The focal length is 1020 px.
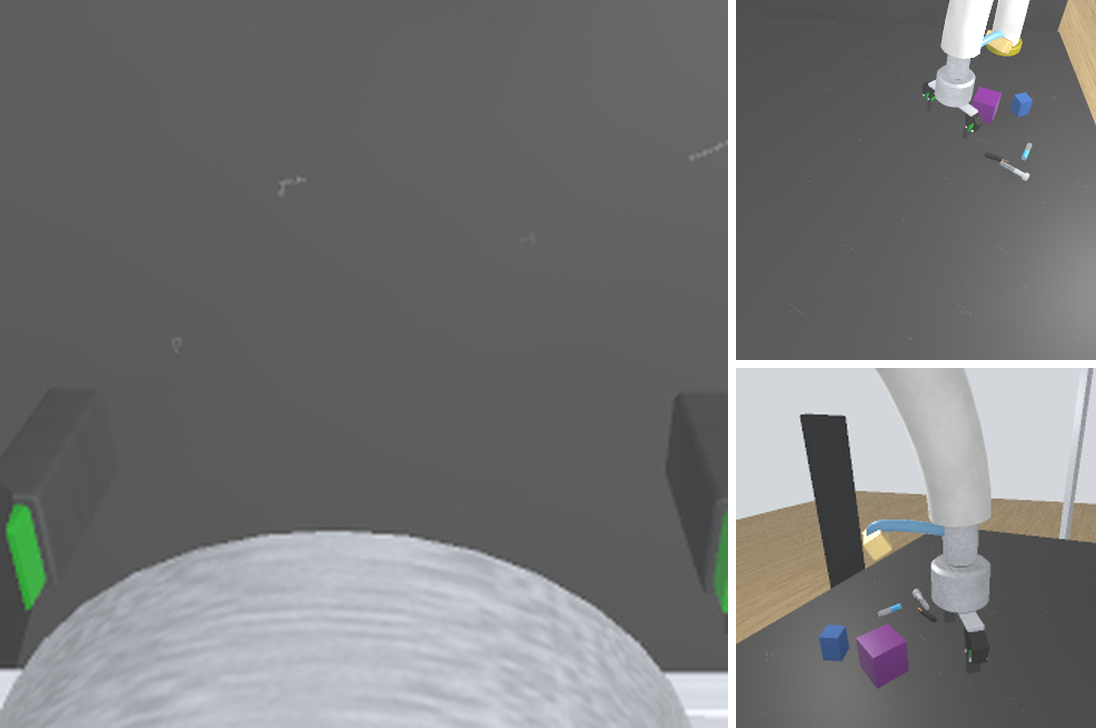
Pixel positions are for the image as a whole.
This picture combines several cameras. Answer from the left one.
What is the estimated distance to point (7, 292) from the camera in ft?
0.65

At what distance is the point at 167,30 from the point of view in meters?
0.17

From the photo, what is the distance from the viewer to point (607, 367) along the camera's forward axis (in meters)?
0.20

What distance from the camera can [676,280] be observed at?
0.18 m

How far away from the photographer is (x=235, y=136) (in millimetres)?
179

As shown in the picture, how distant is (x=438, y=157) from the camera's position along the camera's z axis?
0.584 ft

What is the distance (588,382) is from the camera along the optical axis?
7.76 inches

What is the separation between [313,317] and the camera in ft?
0.64

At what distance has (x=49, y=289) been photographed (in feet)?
0.64
